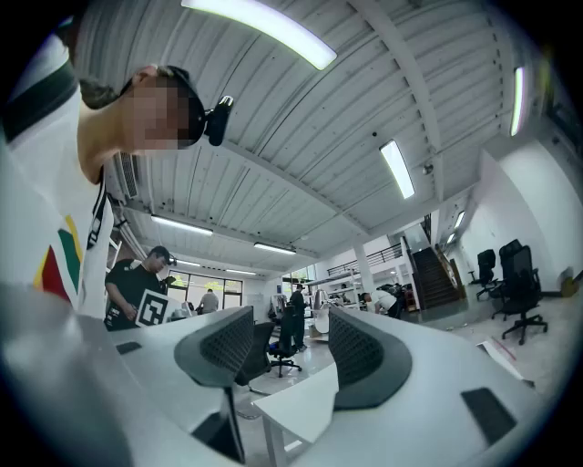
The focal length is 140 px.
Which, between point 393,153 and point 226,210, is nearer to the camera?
point 393,153

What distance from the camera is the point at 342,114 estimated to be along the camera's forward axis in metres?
1.19

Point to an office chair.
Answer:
(284, 342)

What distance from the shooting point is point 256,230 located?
10.215 ft

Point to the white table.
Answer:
(301,410)

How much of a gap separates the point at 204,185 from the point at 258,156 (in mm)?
1009

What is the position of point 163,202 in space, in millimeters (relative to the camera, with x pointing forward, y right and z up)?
(2028, -2408, 688)

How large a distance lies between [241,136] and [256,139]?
177mm

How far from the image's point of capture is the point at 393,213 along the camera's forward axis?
109.76 inches

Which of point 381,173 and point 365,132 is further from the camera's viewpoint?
point 381,173

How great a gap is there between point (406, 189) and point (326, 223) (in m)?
1.67

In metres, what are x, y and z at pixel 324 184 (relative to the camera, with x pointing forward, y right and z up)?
(2.094, 0.548, 0.858)

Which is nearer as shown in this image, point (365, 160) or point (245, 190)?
point (365, 160)

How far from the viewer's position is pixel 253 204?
2.40 meters

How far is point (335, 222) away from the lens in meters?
2.95

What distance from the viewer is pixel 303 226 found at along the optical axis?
121.88 inches

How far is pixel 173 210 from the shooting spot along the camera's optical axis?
2252 mm

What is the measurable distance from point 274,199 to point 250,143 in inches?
39.53

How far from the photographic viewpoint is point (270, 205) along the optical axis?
2447 mm
